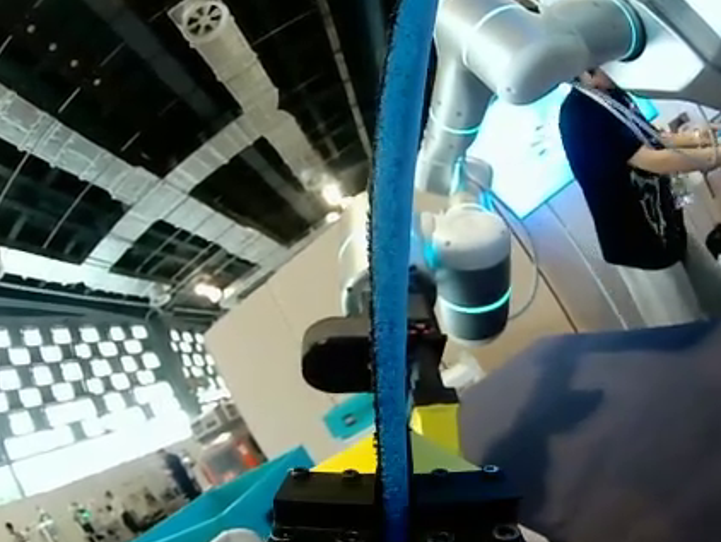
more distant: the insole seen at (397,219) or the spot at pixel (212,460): The spot at pixel (212,460).
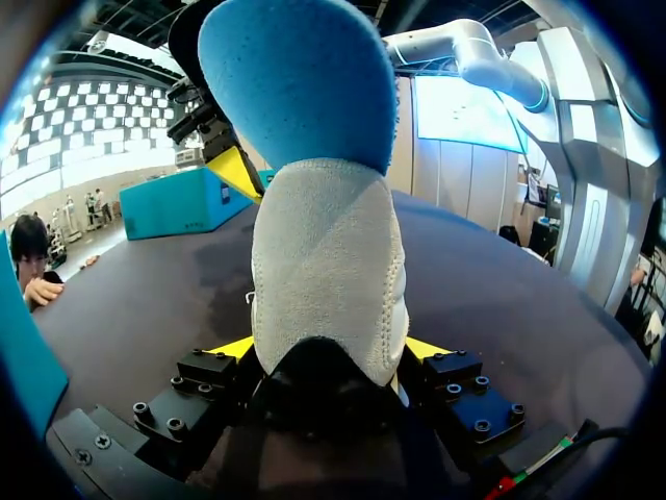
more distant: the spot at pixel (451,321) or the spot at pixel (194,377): The spot at pixel (451,321).
